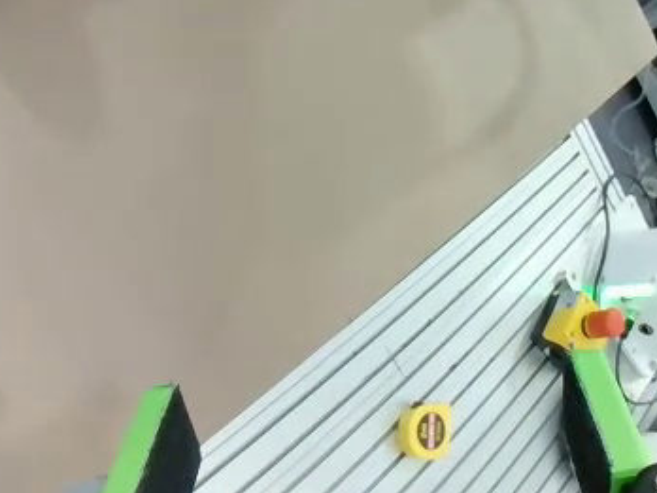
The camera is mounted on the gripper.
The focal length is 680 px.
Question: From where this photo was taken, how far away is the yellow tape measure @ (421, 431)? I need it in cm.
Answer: 69.8

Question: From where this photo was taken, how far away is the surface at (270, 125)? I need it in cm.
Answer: 51.3

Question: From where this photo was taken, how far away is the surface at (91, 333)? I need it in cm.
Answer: 41.3

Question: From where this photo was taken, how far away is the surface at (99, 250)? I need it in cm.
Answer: 42.4

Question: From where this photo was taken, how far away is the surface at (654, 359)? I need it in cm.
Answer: 91.4

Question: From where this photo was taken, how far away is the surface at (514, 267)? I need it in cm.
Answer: 84.1

